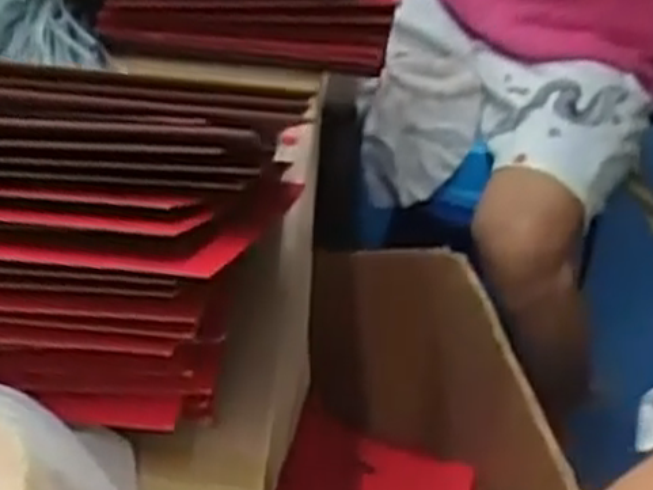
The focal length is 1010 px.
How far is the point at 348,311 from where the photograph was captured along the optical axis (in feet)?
3.77

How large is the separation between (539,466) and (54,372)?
790mm

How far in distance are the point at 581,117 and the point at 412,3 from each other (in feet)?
1.00

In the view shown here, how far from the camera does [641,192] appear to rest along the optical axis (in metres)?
2.04

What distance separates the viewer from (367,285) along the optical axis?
3.714 feet

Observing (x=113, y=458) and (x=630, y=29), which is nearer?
(x=113, y=458)

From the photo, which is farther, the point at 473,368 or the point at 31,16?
the point at 473,368

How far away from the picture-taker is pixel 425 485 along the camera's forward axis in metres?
1.02

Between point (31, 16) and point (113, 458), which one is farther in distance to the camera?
point (31, 16)

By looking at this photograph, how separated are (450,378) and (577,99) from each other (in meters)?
0.36

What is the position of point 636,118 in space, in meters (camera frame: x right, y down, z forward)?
(0.366, -0.147, 1.245)

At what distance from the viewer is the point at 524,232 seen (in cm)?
111.9

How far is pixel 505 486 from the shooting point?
42.03 inches

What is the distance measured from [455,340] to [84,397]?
0.86 meters

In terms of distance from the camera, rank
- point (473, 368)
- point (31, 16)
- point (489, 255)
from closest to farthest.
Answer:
1. point (31, 16)
2. point (489, 255)
3. point (473, 368)

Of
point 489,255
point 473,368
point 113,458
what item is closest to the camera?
point 113,458

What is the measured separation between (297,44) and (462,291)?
0.46 m

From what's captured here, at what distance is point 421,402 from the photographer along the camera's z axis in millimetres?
1256

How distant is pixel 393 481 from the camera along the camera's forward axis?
101.1 centimetres

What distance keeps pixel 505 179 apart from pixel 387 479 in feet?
1.18

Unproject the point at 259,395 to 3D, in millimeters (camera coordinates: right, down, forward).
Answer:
(-31, 70, 462)

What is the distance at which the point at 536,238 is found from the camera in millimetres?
1122

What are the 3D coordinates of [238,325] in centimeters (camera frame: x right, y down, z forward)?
(-4.2, 3.8, 47.1)
